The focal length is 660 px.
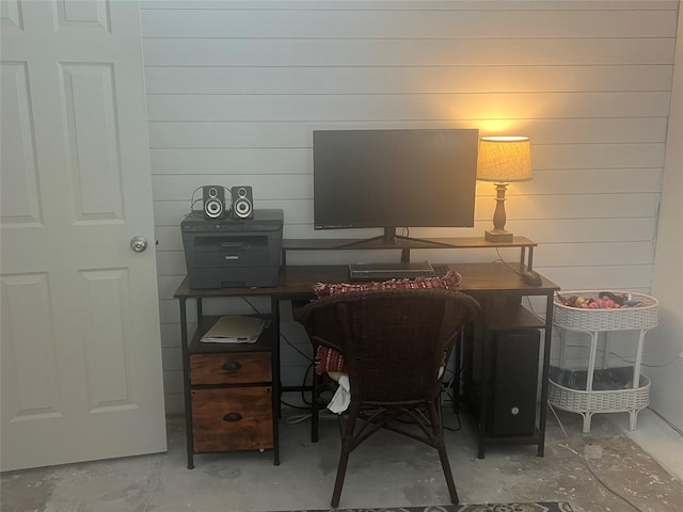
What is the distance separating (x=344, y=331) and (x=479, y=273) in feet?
2.93

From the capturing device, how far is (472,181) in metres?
2.90

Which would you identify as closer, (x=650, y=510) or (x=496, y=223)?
(x=650, y=510)

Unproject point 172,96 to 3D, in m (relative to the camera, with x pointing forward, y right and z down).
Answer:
(2.89, -0.74, -0.70)

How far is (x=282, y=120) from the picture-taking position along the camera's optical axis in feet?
9.66

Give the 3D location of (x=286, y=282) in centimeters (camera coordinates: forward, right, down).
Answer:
(275, -23, 11)

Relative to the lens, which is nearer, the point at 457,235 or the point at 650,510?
the point at 650,510

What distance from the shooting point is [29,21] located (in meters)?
2.39

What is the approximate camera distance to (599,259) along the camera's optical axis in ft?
10.6

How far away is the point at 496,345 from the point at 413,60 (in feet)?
4.24

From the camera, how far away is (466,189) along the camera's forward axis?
9.53ft

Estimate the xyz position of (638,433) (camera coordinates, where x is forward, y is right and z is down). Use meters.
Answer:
(3.00, 1.34, 0.80)

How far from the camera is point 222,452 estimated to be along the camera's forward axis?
2734mm

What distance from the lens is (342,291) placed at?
2.38m

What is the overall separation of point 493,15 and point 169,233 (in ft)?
5.72

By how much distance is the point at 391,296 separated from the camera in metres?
2.19

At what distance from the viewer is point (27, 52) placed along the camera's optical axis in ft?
7.91

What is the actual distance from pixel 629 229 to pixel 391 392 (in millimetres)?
1570

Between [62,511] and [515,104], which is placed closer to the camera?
[62,511]

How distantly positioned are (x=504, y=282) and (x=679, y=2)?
1.50 meters

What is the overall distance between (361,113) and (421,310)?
3.65 feet
